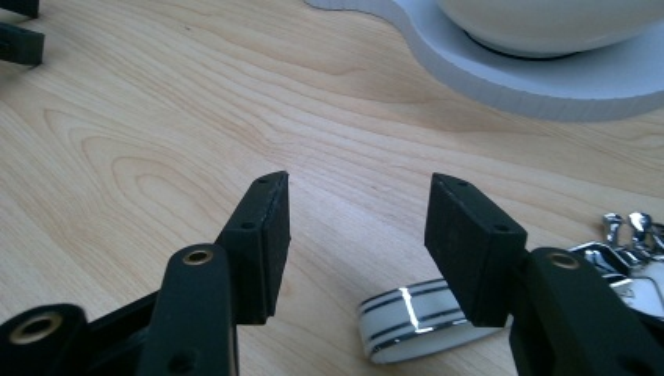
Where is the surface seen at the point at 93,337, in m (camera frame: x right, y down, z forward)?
(-0.043, 0.027, 0.061)

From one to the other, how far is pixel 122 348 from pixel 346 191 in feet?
0.369

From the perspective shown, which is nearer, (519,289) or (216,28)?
(519,289)

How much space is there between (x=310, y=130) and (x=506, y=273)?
0.130 m

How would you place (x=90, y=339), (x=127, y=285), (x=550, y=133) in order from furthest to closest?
(x=550, y=133)
(x=127, y=285)
(x=90, y=339)

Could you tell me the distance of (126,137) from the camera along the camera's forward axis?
7.62 inches

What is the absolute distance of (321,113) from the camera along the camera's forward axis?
0.191m

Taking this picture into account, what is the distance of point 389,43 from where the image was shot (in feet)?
0.723

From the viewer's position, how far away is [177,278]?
6.2 cm

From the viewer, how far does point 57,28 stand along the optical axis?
0.268 meters

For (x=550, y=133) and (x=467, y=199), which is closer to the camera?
(x=467, y=199)

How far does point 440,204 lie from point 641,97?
143 millimetres

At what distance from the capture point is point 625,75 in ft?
0.551

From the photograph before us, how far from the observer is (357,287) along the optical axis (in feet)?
0.446

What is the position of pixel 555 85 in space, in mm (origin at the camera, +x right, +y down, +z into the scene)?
(112, -51, 168)

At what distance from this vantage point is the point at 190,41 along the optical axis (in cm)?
24.1

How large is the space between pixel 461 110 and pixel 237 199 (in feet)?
0.414
